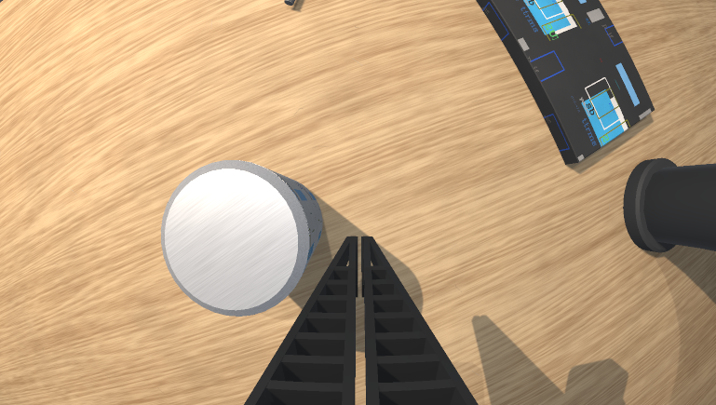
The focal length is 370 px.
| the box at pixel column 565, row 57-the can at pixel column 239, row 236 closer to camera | The can. |
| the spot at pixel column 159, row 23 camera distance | 256 mm. |
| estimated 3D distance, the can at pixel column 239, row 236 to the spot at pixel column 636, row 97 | 338 mm. |
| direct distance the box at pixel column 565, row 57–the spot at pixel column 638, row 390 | 354 mm. |
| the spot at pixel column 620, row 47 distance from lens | 255 mm. |
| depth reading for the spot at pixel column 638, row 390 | 282 mm. |
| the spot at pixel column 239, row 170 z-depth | 141 mm. |
